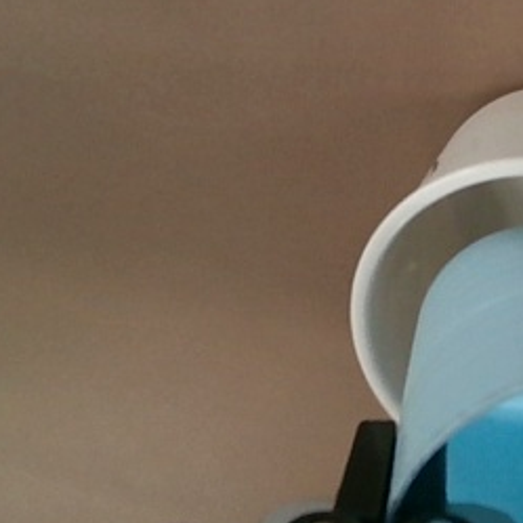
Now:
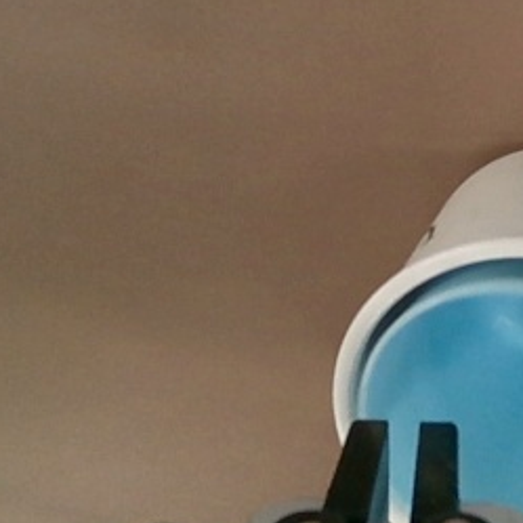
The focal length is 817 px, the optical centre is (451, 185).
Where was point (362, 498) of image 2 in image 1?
on the gripper
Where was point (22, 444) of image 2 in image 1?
[43, 392]
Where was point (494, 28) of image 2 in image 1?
out of view
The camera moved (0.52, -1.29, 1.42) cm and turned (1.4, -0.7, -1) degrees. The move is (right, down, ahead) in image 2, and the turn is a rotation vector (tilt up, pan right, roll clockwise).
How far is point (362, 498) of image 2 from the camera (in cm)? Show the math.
Match in image 1: it moves with the camera, so can't triangulate
Depth ≈ 13.1 cm
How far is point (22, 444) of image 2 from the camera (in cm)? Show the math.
Match in image 1: (43, 392)
Lens distortion: too large to triangulate
Depth ≈ 34.2 cm
